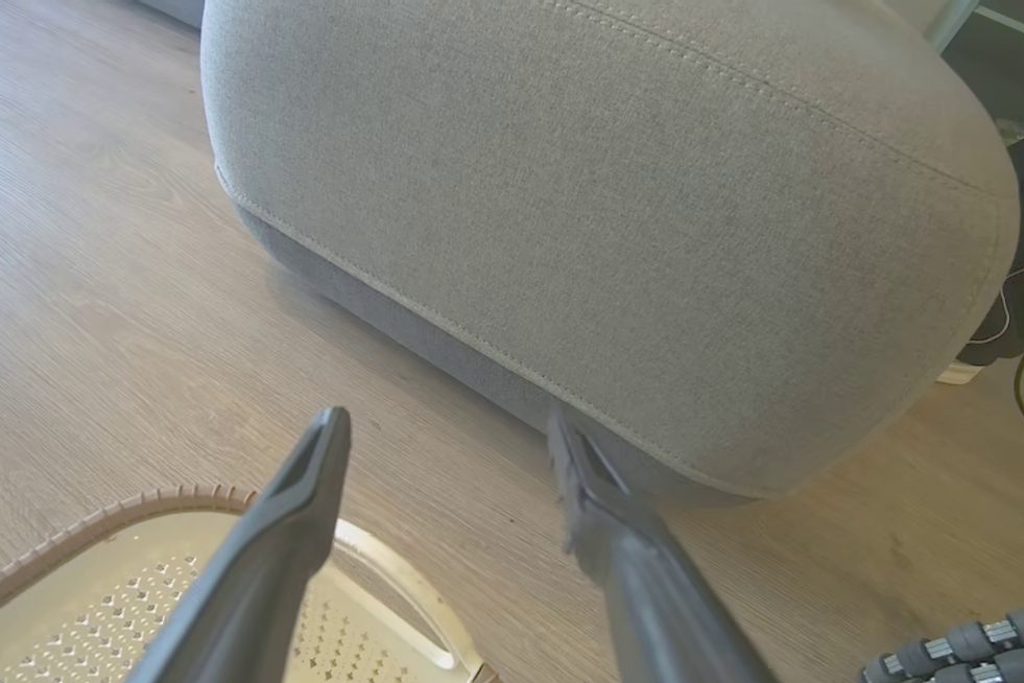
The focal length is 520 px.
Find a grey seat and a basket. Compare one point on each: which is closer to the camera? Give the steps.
Grey seat: pixel (656, 202), depth ≈ 27.4 cm
Basket: pixel (1, 677), depth ≈ 20.5 cm
Compare the depths: 20.5 < 27.4
Closer: basket
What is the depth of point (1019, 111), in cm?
110.7
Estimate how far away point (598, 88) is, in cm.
26.8
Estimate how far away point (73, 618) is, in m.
0.224
